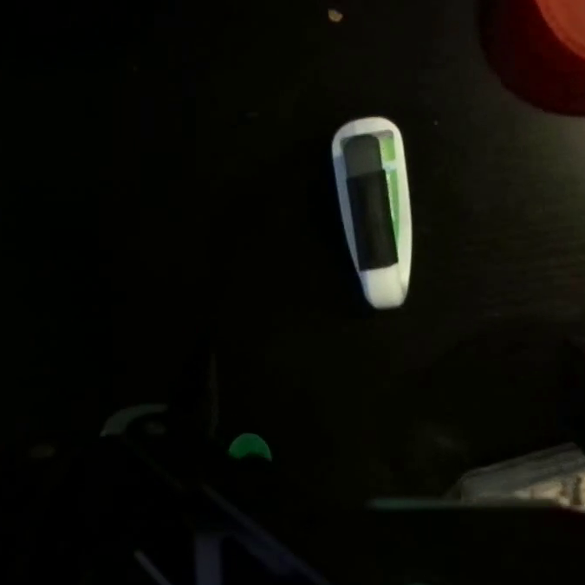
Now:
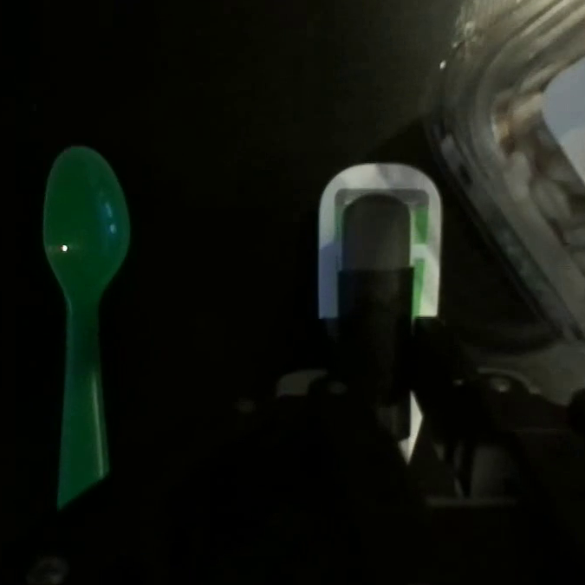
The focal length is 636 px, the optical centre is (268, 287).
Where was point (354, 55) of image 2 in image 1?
[418, 420]
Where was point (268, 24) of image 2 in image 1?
[373, 388]
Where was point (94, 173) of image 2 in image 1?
[255, 442]
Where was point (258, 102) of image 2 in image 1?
[358, 428]
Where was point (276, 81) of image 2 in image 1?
[370, 420]
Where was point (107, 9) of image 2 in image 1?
[282, 352]
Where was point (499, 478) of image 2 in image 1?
on the gripper
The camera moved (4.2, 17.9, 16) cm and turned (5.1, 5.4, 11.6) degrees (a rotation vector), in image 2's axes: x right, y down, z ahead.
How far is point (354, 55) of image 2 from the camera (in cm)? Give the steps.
Match in image 1: (418, 420)
Lens distortion: small
Without the rotation = (418, 420) rotated by (-5.1, -5.4, -11.6) degrees = (388, 450)
Disparity in y = 450 - 55 = 395 px
Pixels from centre = 450 - 287 = 163 px
Depth = (focal length * move down - pixels from centre * move ahead) / disparity = (636 * 17.9 - 163 * 16) / 395 = (11384.4 - 2608) / 395 = 8776.4 / 395 = 22.2 cm
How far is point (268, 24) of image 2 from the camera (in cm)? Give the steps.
Match in image 1: (373, 388)
Lens distortion: small
Without the rotation = (373, 388) rotated by (-5.1, -5.4, -11.6) degrees = (338, 428)
Disparity in y = 428 - 24 = 404 px
Pixels from centre = 428 - 287 = 141 px
Depth = (focal length * move down - pixels from centre * move ahead) / disparity = (636 * 17.9 - 141 * 16) / 404 = (11384.4 - 2256) / 404 = 9128.4 / 404 = 22.6 cm
